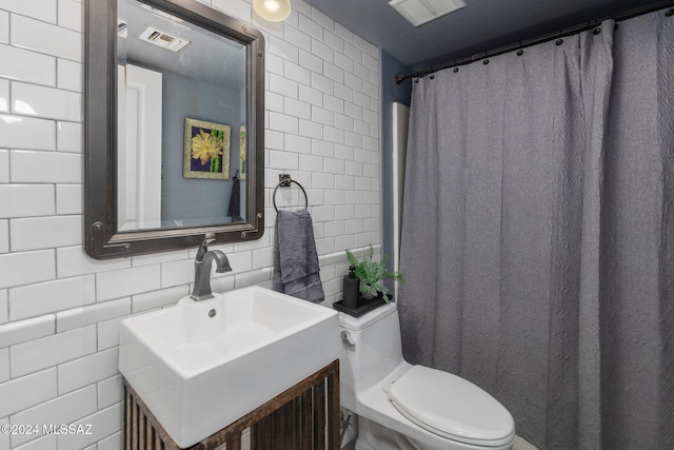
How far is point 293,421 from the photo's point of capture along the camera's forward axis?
1.06 meters

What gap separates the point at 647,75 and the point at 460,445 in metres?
1.66

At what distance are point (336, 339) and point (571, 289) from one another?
122 cm

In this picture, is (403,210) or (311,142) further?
(403,210)

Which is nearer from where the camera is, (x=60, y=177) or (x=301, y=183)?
(x=60, y=177)

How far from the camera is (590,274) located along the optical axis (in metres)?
1.39

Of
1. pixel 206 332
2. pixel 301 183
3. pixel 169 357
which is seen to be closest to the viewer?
pixel 169 357

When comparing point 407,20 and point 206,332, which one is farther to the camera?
point 407,20

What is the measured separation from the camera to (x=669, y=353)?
130 centimetres

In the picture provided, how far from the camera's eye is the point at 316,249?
154cm

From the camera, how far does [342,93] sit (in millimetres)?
1709

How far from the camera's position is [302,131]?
150cm

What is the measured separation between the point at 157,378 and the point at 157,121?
2.58 ft

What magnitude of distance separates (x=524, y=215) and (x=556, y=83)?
644 millimetres

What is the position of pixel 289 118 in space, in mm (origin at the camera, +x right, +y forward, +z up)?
(-217, 1436, 481)

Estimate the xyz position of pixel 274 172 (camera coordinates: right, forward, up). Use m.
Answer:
(-0.27, 1.38, 0.23)

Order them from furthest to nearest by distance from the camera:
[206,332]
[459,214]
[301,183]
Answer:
[459,214], [301,183], [206,332]

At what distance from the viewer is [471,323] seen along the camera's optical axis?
1.79 metres

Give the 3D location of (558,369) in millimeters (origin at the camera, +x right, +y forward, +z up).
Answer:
(1068, 1530, -695)

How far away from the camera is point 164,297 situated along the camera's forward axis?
1.06m

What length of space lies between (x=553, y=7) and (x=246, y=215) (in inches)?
68.0

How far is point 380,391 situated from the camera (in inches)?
58.2

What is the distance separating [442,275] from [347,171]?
838 millimetres
